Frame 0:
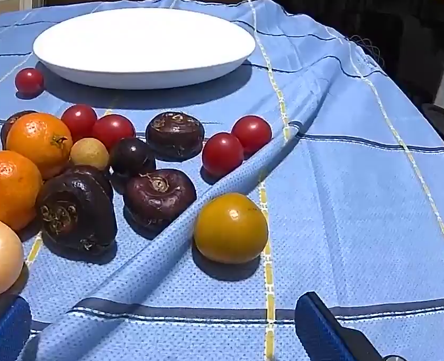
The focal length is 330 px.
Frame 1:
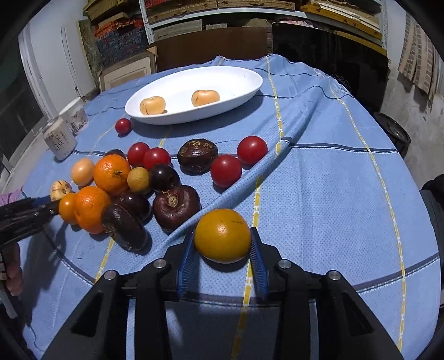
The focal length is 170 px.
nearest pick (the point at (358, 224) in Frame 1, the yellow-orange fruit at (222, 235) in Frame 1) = The yellow-orange fruit at (222, 235) in Frame 1.
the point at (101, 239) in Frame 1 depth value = 14 centimetres.
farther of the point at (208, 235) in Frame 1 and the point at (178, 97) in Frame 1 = The point at (178, 97) in Frame 1.
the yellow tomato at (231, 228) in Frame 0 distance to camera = 16 centimetres.
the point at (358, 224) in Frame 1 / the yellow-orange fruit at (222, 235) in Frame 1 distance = 13 centimetres.
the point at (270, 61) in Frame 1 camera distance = 39 centimetres.
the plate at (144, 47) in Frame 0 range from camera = 39 centimetres.
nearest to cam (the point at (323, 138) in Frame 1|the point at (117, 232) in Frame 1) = The point at (117, 232) in Frame 1.
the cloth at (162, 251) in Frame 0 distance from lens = 16 centimetres.
